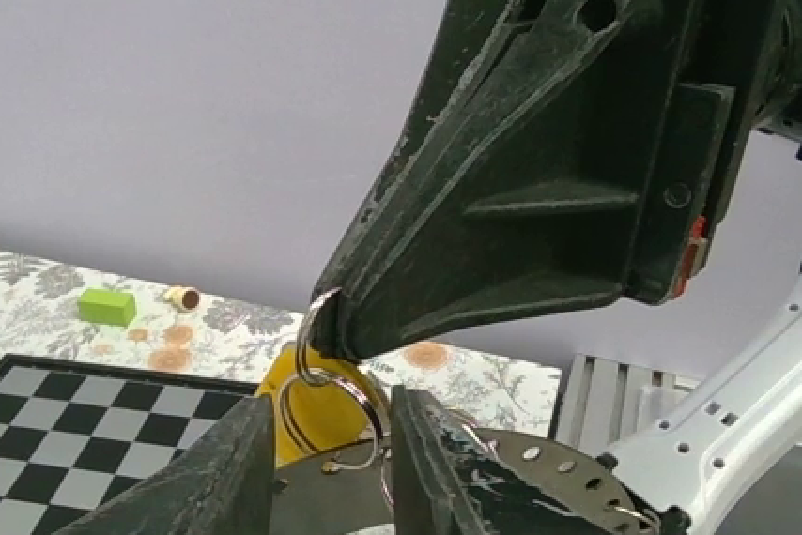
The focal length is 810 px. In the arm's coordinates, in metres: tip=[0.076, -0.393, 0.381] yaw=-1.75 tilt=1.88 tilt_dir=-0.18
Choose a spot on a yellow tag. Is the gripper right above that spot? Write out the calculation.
Yellow tag: pixel (327, 413)
Where the gripper would land: (328, 433)
Gap right in the image ≈ -0.001 m
Gap up in the image ≈ 0.003 m
Image right, in the arm's axes = (cos(yaw), sin(yaw)) = (cos(-1.75), sin(-1.75)) = (-0.178, -0.984)
Image up, in the arm's axes = (-sin(yaw), cos(yaw)) = (0.984, -0.178)
Move = gap right × image right + gap up × image up = -0.001 × (-0.178, -0.984) + 0.003 × (0.984, -0.178) = (0.003, 0.000) m
New position = tip + move = (0.076, -0.393) + (0.003, 0.000) = (0.079, -0.393) m
Distance to move = √(0.003² + 0.000²) = 0.003 m
Lined up (within 0.02 m)? 0.003 < 0.02, so yes
